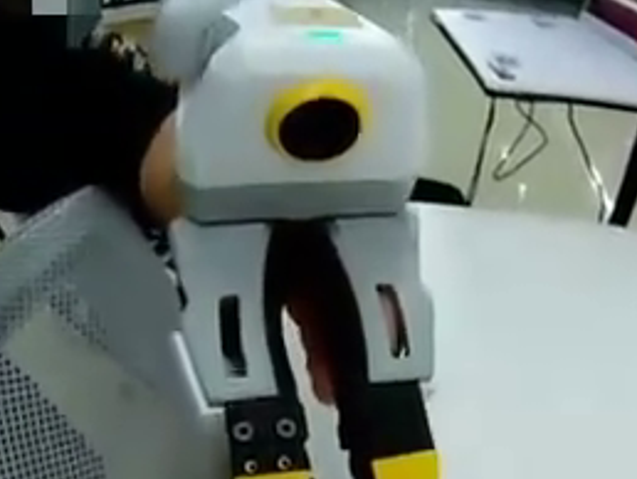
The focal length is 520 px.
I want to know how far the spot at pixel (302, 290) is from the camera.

Roughly 191 millimeters

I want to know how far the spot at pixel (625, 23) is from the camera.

Roughly 594 millimeters

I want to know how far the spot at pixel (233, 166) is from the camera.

Roughly 138 millimeters

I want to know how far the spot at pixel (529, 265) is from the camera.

Roughly 457 millimeters

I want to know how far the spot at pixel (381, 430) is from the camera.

Roughly 143 millimeters

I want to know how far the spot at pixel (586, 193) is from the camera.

Roughly 2068 millimeters

